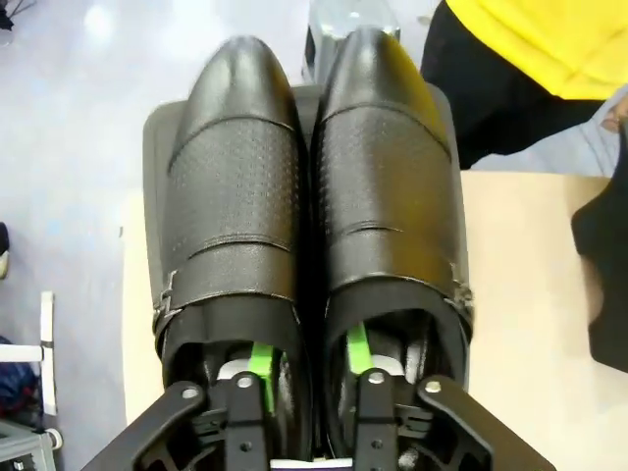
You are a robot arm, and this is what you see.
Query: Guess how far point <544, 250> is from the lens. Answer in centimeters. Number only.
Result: 31.8
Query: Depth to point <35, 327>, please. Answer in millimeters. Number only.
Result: 1189
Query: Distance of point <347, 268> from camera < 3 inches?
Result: nope
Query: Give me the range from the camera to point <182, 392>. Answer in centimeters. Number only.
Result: 9.8
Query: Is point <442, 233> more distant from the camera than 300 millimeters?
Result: nope
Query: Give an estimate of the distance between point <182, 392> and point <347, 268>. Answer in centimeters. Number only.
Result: 7.1
